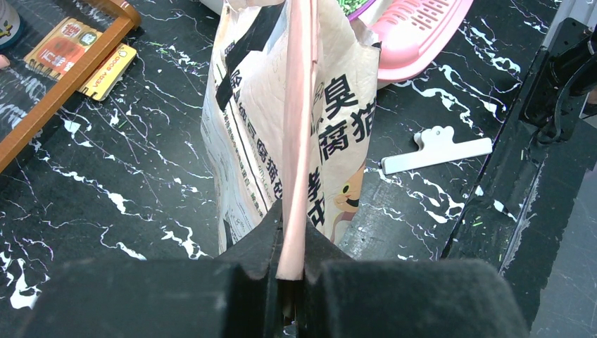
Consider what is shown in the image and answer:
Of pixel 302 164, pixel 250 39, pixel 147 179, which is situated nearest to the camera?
pixel 302 164

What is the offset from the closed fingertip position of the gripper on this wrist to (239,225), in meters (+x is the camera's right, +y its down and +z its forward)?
(-0.035, 0.020, 0.062)

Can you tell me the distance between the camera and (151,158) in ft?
1.164

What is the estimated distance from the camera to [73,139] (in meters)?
0.353

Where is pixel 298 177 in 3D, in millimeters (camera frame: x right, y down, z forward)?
(2, 2, 94)

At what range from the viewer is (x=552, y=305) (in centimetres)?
35.1

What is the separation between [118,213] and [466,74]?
1.580 feet

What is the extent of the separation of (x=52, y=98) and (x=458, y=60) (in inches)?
20.48

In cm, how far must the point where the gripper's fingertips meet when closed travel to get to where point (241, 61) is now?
9.2

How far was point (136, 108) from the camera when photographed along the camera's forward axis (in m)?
0.369

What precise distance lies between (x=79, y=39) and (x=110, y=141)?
14.1cm

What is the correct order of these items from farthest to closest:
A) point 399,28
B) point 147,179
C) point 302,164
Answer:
point 147,179
point 399,28
point 302,164

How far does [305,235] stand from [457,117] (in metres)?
0.385

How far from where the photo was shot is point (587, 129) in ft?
1.366

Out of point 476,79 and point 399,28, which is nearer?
point 399,28

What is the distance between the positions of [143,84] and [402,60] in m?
0.307

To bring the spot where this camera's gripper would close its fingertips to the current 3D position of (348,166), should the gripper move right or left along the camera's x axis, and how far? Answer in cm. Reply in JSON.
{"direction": "right", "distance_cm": 4.5}

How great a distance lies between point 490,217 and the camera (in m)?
0.374

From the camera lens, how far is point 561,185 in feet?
1.282

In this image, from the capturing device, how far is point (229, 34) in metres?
0.196

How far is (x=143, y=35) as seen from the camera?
0.395 meters

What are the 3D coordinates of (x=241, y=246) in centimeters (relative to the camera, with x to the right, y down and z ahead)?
(-1.5, 2.2, 9.0)

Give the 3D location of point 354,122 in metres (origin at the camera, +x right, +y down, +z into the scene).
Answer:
(0.041, -0.033, 0.203)

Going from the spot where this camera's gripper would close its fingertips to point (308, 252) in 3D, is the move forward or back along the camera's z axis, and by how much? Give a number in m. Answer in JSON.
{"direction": "back", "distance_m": 0.064}

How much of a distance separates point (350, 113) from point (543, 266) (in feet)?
1.133

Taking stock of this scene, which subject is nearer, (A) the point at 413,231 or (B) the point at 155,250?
(B) the point at 155,250

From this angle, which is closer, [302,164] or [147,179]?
[302,164]
